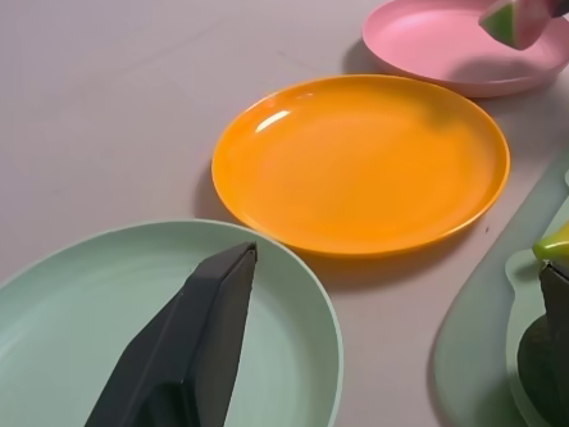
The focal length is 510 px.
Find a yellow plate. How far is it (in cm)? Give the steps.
Location: (345, 164)
Edge pixels: (213, 166), (509, 166)
Apparent size = 509 − 213 = 296 px
True size ≈ 20.0 cm
Depth = focal length × true size / apparent size = 510 × 20.0 / 296 = 34.5 cm
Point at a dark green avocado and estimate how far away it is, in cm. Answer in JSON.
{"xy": [535, 364], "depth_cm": 20.0}
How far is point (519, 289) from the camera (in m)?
0.28
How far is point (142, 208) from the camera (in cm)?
35.0
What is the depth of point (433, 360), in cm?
25.7
